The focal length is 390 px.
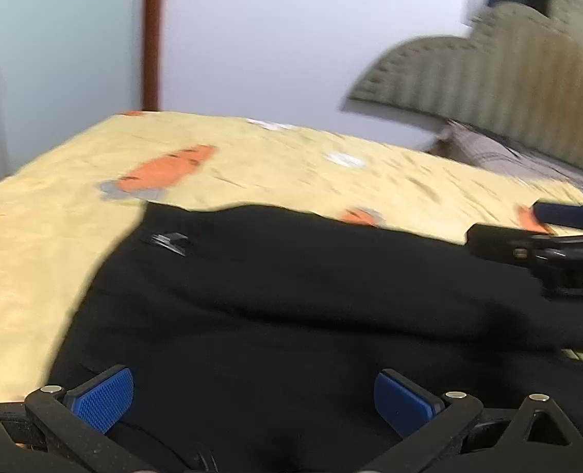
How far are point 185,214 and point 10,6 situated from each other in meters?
0.730

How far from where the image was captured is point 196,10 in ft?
4.076

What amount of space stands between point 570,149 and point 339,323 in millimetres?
1542

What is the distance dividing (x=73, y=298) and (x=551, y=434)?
0.997 feet

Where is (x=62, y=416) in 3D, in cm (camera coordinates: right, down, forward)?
(-5.4, 4.1, 7.3)

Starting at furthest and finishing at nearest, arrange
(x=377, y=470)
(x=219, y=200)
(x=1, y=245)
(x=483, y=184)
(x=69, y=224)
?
1. (x=483, y=184)
2. (x=219, y=200)
3. (x=69, y=224)
4. (x=1, y=245)
5. (x=377, y=470)

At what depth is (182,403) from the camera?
20.7cm

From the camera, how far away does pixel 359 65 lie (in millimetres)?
1297

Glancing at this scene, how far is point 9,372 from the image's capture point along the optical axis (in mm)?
193

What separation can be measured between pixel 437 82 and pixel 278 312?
126.9 centimetres

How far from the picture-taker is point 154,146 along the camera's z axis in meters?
0.570

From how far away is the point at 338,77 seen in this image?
1.327 m

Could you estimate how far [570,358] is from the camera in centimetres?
28.2

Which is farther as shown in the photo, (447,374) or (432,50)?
(432,50)

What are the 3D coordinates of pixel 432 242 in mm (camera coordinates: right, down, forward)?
(154, 4, 406)

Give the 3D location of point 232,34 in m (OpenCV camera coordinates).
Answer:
(-0.199, -0.752, 1.288)

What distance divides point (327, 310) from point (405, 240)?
0.153m

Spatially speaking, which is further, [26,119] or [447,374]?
[26,119]

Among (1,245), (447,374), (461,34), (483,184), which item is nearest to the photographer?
(447,374)

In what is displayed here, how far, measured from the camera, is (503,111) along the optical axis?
124.9 centimetres

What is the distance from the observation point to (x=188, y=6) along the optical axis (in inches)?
48.69

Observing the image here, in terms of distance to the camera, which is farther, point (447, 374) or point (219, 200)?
point (219, 200)

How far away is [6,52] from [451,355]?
0.954m
